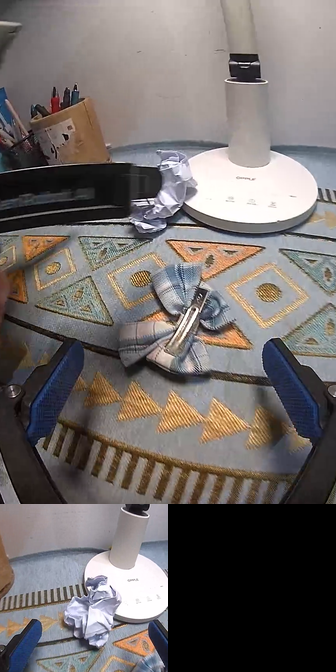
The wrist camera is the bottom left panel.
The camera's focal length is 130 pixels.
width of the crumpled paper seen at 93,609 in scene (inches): 2.2
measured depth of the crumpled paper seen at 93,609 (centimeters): 13.8
